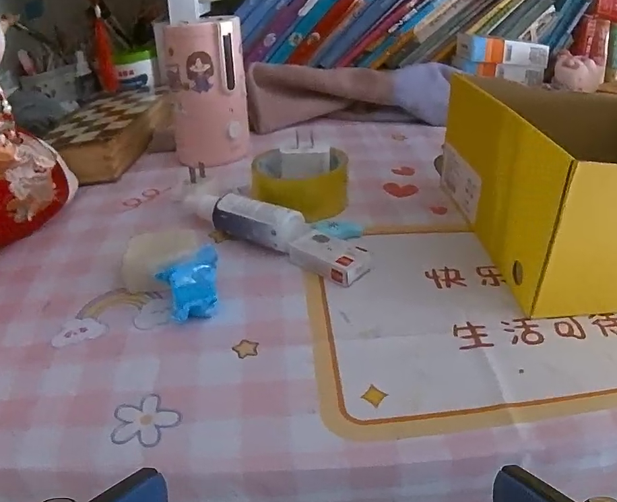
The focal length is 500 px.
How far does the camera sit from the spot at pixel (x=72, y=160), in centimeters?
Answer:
52.5 centimeters
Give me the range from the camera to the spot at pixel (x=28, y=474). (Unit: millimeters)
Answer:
229 millimeters
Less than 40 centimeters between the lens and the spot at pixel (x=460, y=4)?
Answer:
nope
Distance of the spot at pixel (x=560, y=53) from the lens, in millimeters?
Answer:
738 millimeters
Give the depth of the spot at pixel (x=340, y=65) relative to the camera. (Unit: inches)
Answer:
30.9 inches
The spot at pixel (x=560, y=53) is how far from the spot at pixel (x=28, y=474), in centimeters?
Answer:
89.9 centimeters
